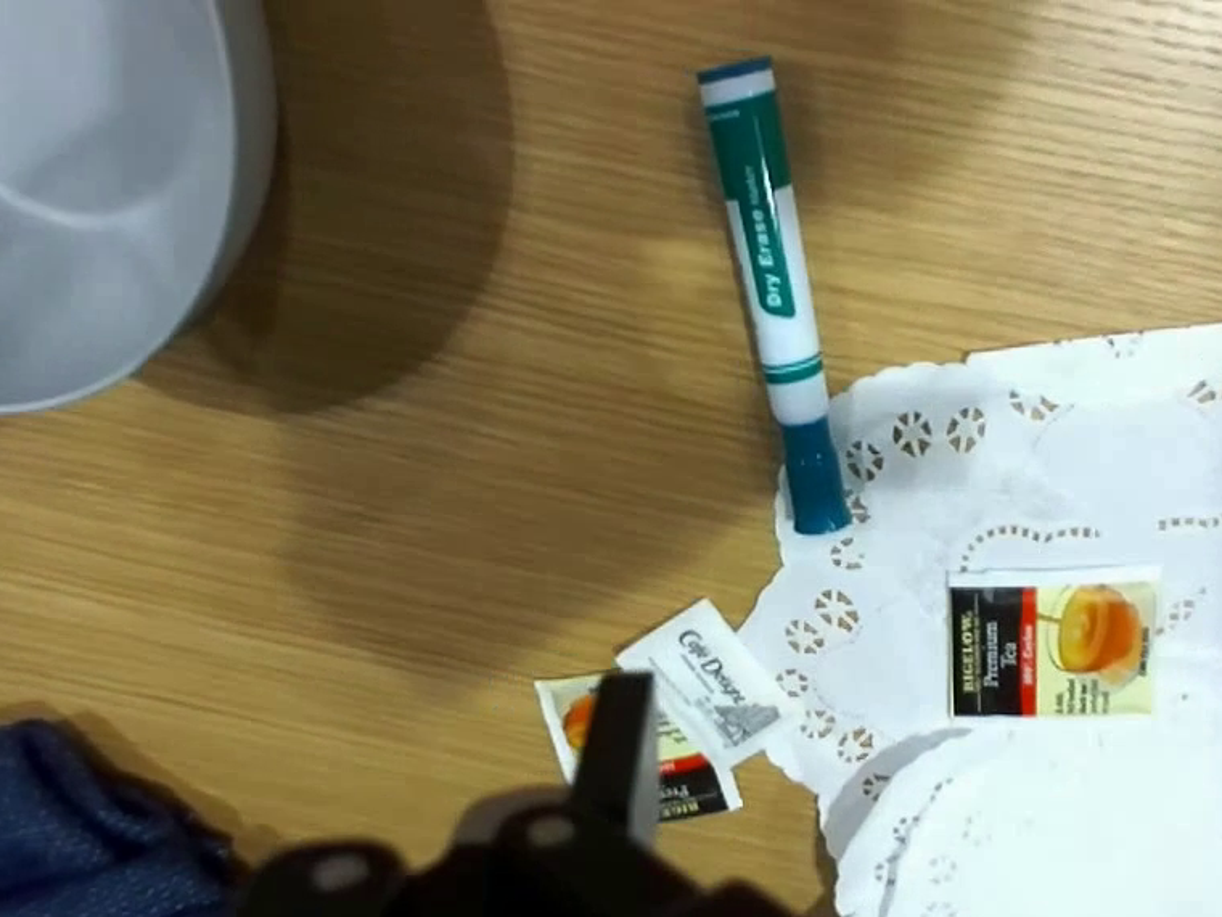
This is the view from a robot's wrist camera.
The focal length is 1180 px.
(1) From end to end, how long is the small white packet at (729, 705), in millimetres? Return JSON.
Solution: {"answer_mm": 57}
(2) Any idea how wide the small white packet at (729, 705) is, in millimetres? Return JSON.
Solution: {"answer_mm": 36}
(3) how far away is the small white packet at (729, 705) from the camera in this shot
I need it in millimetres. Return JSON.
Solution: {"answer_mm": 405}
